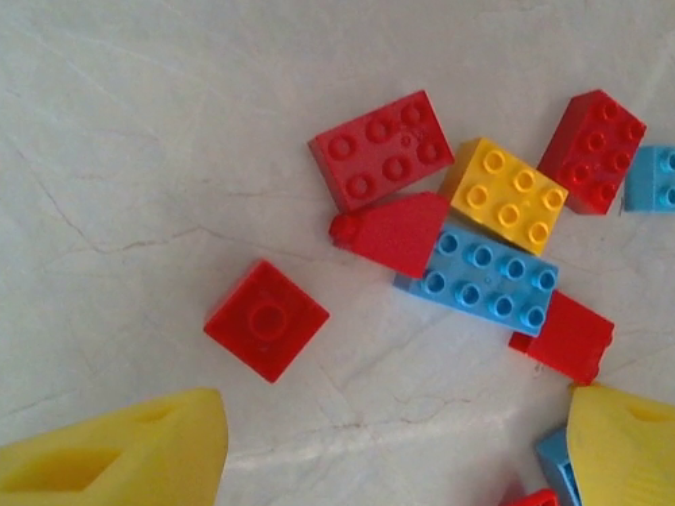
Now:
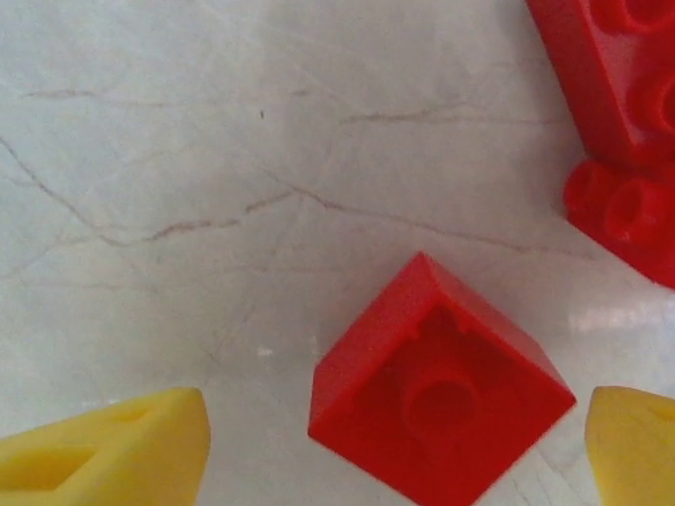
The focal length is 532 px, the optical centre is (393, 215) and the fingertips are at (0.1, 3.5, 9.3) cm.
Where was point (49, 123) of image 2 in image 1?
[77, 190]
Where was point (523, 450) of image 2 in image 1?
[304, 343]
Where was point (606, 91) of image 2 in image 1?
[336, 182]
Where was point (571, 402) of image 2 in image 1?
[327, 316]
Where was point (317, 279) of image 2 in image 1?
[208, 274]
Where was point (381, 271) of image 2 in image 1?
[241, 270]
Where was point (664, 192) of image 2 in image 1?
[354, 219]
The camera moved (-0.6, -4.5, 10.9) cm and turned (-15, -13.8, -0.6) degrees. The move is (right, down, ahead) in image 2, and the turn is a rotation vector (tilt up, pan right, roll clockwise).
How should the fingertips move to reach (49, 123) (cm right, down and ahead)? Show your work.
Same point in image 1: (77, 190)
Lens distortion: small
With the camera's turn undone = (77, 190) rotated by (15, 13.8, 0.6) degrees = (223, 53)
Shift in x = 223 − 49 = 174 px
Pixels from centre = 223 − 393 = -170 px
Depth = (focal length × move right − pixels from centre × move ahead) ÷ shift = (532 × (-0.6) − (-170) × 10.9) ÷ 174 = (-319.2 − (-1853)) ÷ 174 = 1533.8 ÷ 174 = 8.8 cm
Right of the camera = (x − centre x) × depth ÷ focal length = (49 − 393) × 8.8 ÷ 532 = -5.7 cm
Down from the camera = (y − centre y) × depth ÷ focal length = (123 − 215) × 8.8 ÷ 532 = -1.5 cm
From the fingertips = (right, down, depth) − fingertips = (-5.7, -1.5, 8.8) − (0.1, 3.5, 9.3) = (-5.8, -5.0, -0.5) cm
If I closed now, would that point be between the fingertips? no
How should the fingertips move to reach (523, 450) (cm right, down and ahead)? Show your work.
Same point in image 1: (304, 343)
Lens distortion: small
With the camera's turn undone = (304, 343) rotated by (15, 13.8, 0.6) degrees = (434, 200)
Shift in y = 200 − 450 = -250 px
Pixels from centre = 200 − 215 = -15 px
Depth = (focal length × move down − pixels from centre × move ahead) ÷ shift = (532 × (-4.5) − (-15) × 10.9) ÷ (-250) = (-2394 − (-163.5)) ÷ (-250) = -2230.5 ÷ (-250) = 8.9 cm
Right of the camera = (x − centre x) × depth ÷ focal length = (523 − 393) × 8.9 ÷ 532 = 2.2 cm
Down from the camera = (y − centre y) × depth ÷ focal length = (450 − 215) × 8.9 ÷ 532 = 3.9 cm
From the fingertips = (right, down, depth) − fingertips = (2.2, 3.9, 8.9) − (0.1, 3.5, 9.3) = (2.1, 0.4, -0.4) cm
If I closed now, would that point be between the fingertips? maybe
